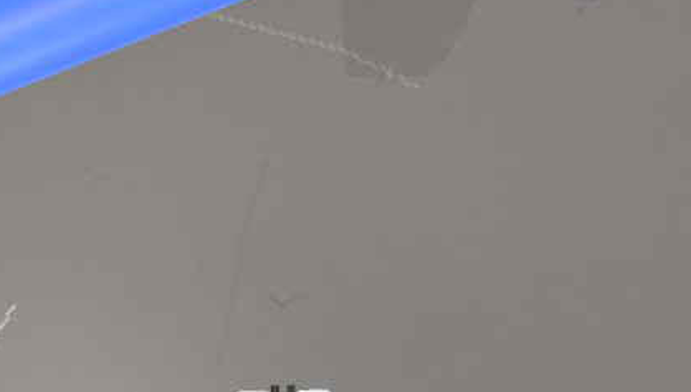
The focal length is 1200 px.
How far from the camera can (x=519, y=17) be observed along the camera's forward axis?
176 millimetres

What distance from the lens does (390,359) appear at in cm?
20.4

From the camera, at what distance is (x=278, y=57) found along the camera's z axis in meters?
0.18

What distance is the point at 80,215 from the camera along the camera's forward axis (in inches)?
7.40

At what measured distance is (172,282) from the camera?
0.20m

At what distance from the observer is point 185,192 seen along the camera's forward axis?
0.19 m

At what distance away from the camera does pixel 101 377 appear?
203 millimetres
